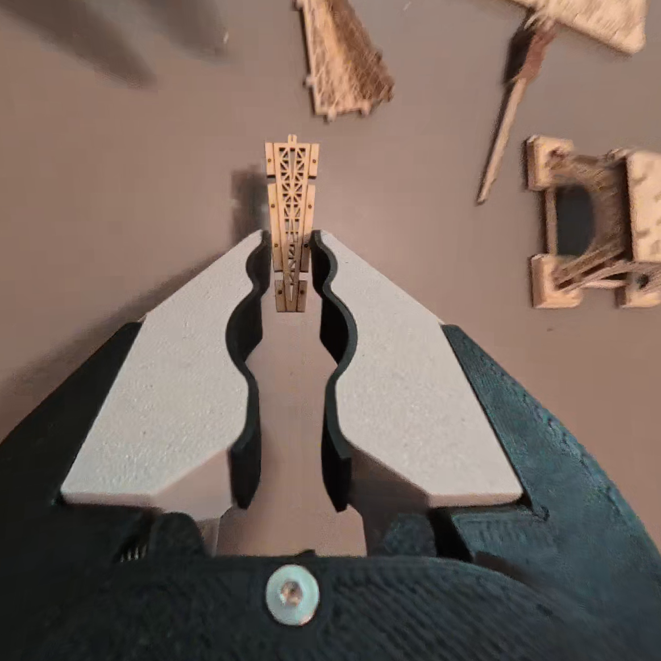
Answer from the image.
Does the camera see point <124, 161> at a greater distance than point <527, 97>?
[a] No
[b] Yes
a
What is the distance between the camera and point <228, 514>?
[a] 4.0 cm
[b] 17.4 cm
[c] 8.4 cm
b
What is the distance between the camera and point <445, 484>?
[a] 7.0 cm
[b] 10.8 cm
a
